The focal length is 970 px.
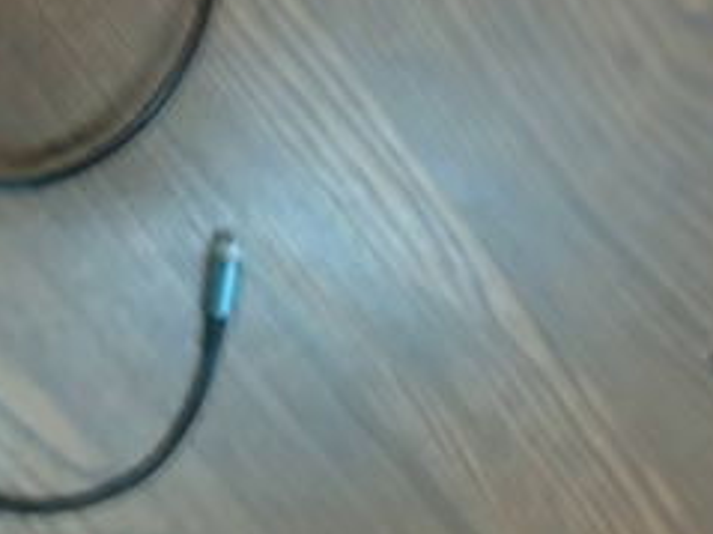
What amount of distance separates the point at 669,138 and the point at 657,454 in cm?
13.1

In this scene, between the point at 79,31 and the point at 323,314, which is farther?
the point at 323,314

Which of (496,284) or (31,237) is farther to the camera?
(496,284)

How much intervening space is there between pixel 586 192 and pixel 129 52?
0.179 metres

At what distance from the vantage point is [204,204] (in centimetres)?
34.7

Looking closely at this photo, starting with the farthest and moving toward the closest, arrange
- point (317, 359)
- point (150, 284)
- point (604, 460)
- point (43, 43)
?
point (604, 460)
point (317, 359)
point (150, 284)
point (43, 43)

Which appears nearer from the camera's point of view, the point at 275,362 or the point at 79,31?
the point at 79,31

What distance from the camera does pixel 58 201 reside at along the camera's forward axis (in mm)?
333

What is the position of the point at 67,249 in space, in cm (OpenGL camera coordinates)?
(-10.3, 0.6, -33.7)

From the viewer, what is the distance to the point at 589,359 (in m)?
0.401

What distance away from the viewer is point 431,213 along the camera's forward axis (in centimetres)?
37.0

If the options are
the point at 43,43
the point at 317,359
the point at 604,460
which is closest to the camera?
the point at 43,43

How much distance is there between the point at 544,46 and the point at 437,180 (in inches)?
2.42

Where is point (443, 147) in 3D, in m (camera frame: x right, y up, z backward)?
(0.030, 0.043, -0.366)

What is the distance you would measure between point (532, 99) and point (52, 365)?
0.202 m

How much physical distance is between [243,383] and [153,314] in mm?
44

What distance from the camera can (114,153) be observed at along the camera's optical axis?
334 millimetres

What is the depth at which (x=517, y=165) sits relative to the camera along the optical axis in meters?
0.376

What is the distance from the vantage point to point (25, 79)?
32.2 cm

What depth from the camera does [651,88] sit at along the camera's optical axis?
0.383 m

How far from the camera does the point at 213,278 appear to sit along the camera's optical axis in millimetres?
351

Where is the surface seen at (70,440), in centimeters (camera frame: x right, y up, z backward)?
(-10.8, -6.5, -35.1)

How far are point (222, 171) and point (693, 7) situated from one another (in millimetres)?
185
